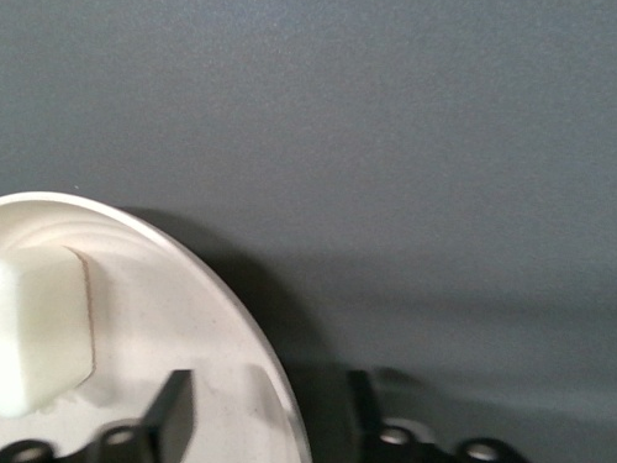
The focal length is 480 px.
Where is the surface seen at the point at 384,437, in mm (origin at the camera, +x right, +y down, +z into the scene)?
(18, 50, 115)

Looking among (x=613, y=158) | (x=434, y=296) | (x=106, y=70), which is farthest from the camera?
(x=106, y=70)

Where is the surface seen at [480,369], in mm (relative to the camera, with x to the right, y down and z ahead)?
(54, 44, 153)

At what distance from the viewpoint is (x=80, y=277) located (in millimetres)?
179

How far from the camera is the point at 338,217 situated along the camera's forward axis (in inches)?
6.21

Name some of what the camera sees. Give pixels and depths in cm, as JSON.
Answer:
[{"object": "plate", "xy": [226, 343], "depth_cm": 17.0}, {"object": "bun", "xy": [19, 327], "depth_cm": 15.7}]

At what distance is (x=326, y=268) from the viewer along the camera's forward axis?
0.162 meters

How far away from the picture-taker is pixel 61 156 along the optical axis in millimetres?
188

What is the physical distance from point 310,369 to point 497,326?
6.5cm

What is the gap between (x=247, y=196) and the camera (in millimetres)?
166

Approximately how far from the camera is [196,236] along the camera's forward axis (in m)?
0.174

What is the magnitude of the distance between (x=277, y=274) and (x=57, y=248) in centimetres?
8.6

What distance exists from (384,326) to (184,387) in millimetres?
68

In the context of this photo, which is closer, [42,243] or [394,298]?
[394,298]

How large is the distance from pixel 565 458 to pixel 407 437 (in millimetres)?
70

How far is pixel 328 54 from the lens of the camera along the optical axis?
14.9 centimetres

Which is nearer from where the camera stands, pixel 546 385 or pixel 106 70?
pixel 546 385

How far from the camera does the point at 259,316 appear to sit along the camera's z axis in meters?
0.172
